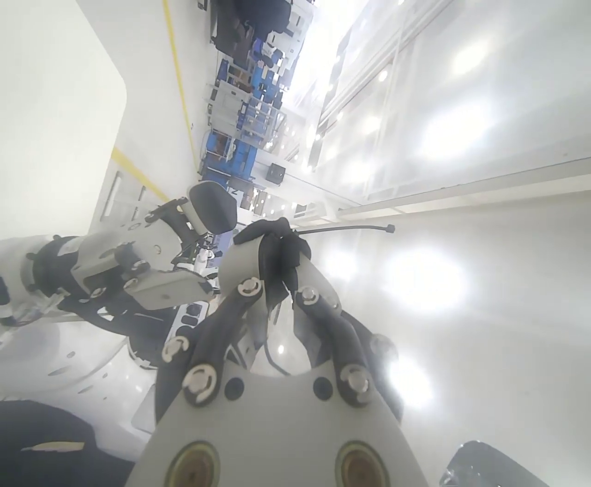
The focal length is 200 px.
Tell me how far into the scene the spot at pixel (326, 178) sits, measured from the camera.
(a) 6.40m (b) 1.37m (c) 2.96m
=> (a) 6.40m
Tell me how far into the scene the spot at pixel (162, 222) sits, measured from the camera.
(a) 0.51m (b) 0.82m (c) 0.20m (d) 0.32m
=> (c) 0.20m
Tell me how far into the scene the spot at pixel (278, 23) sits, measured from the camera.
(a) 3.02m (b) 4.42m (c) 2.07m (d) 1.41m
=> (a) 3.02m
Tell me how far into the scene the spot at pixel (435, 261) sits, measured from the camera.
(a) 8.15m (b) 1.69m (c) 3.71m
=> (c) 3.71m
